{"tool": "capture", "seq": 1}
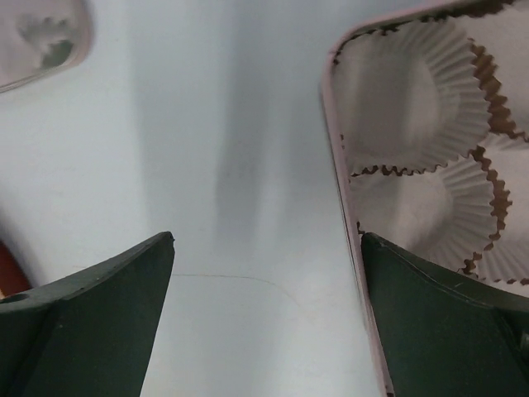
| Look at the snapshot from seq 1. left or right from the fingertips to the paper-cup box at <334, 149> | right |
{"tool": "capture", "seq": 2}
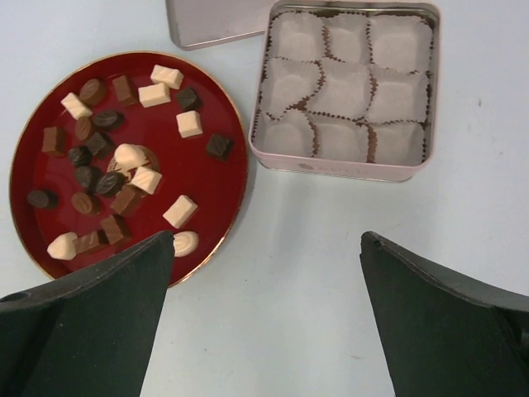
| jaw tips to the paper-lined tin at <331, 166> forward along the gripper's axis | 156 mm |
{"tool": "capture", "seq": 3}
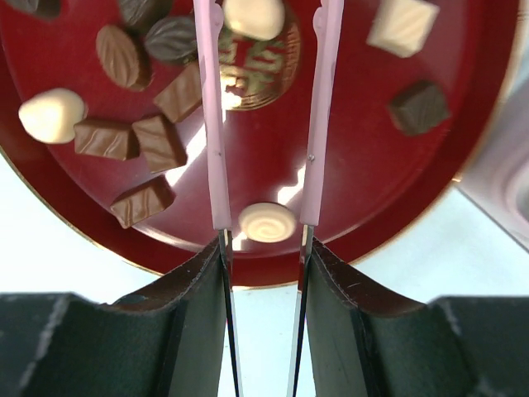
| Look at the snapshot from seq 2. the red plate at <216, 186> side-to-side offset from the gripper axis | left 59 mm |
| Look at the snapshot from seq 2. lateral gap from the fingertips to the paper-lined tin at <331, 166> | right 66 mm |
